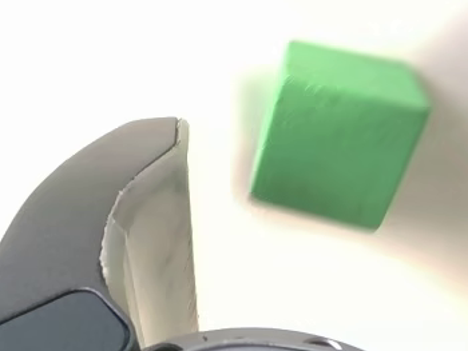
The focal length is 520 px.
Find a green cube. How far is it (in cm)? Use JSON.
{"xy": [341, 138], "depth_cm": 14.3}
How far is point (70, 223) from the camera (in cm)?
8.4
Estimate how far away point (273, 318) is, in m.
0.228
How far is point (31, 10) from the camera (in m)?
0.184
